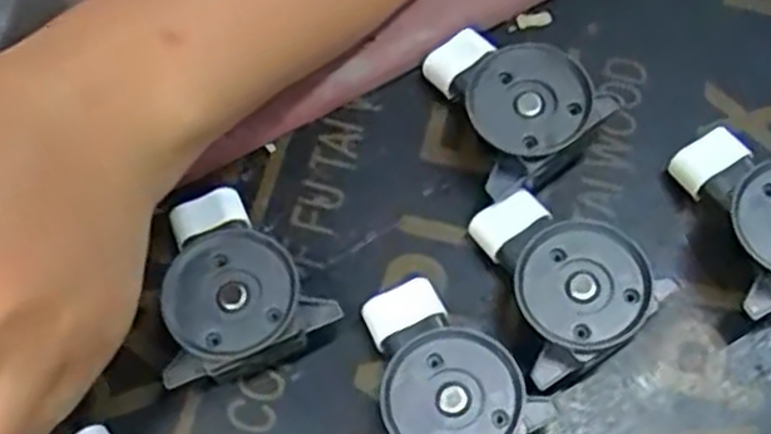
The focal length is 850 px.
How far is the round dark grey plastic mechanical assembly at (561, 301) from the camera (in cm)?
28.2
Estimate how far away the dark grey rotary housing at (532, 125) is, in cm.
30.3
